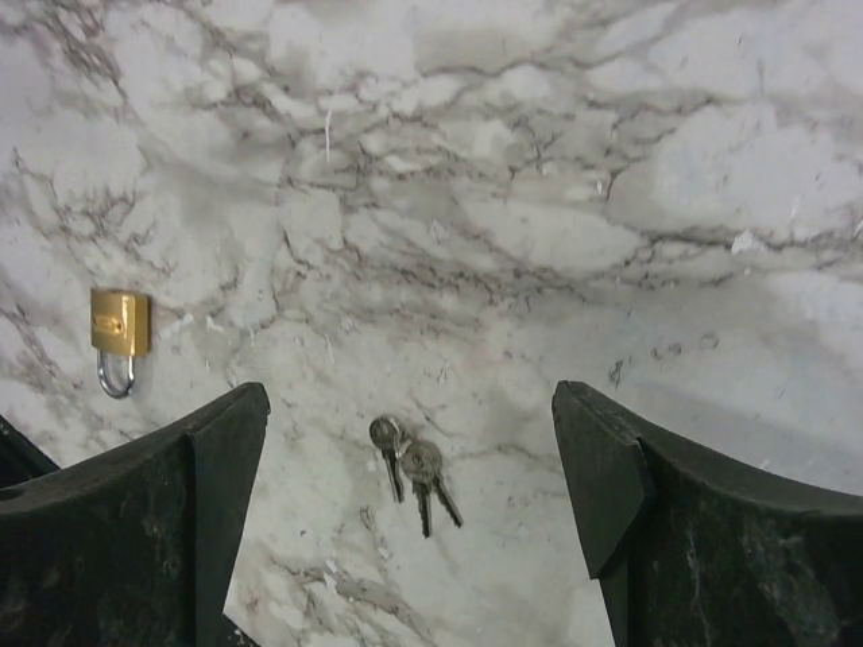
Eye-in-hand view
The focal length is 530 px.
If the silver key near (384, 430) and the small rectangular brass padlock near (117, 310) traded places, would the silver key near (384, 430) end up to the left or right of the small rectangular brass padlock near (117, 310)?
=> left
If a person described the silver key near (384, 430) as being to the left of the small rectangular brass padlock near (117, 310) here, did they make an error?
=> yes
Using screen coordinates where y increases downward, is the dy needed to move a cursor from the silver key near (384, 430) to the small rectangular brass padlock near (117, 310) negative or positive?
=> negative
